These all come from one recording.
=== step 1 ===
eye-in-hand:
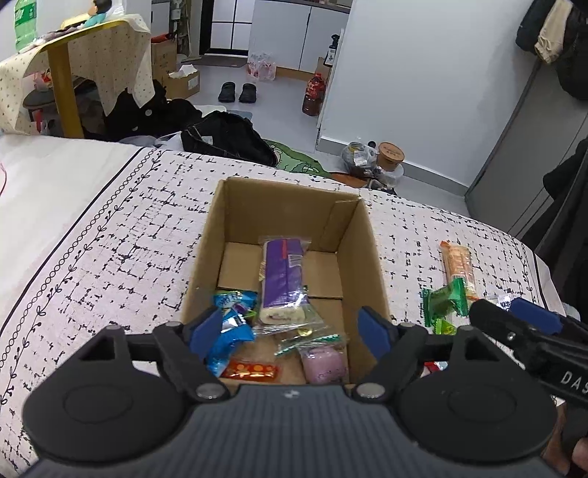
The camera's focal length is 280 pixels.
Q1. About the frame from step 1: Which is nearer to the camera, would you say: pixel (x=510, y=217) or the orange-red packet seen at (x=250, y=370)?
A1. the orange-red packet seen at (x=250, y=370)

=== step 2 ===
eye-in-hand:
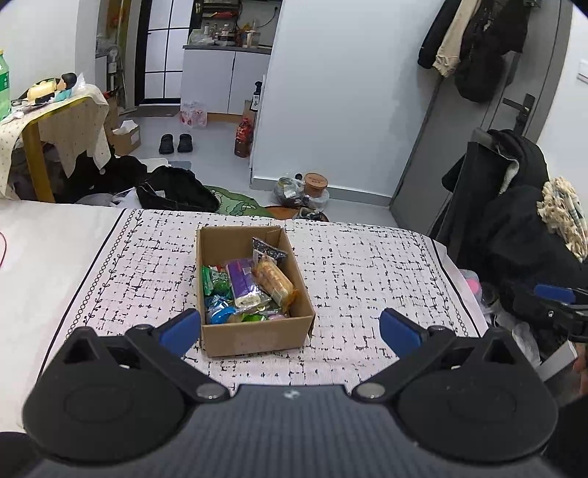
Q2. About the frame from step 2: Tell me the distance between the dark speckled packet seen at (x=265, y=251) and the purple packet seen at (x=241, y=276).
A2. 6.0 cm

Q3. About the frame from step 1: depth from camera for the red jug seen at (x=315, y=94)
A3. 147.3 cm

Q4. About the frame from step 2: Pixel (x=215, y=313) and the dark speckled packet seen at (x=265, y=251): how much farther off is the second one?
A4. 8.6 cm

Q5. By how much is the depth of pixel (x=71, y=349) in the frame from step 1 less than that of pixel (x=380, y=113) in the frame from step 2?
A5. 112.4 cm

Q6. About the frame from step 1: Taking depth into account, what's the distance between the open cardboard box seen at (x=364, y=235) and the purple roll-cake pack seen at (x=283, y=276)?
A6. 8.9 cm

